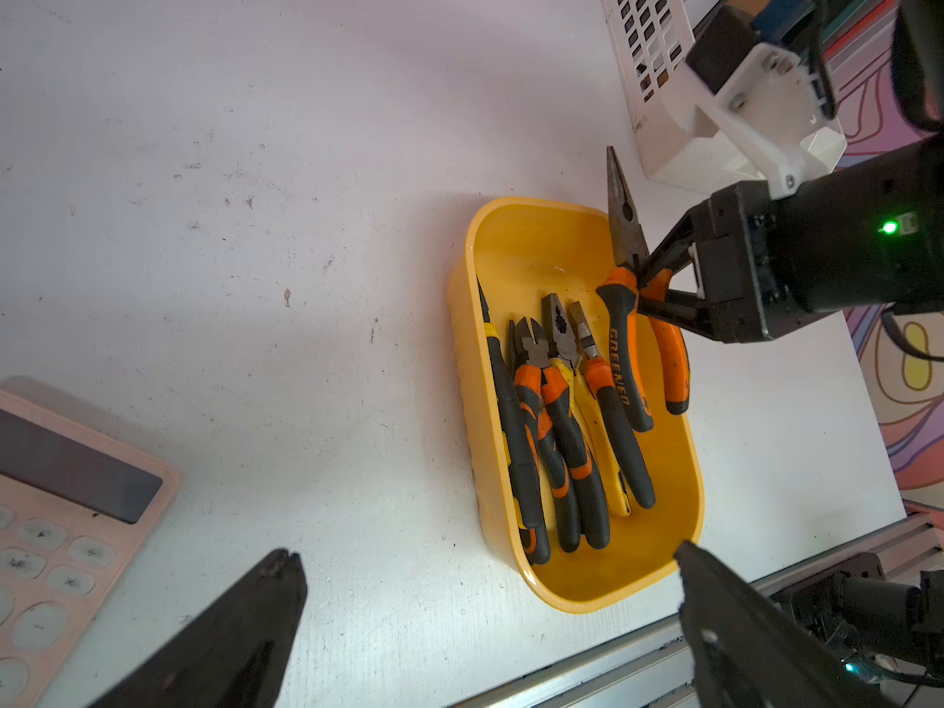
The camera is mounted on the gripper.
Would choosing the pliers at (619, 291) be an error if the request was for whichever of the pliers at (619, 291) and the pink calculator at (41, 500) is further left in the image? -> yes
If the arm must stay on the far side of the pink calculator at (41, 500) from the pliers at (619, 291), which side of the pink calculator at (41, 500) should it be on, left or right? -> left
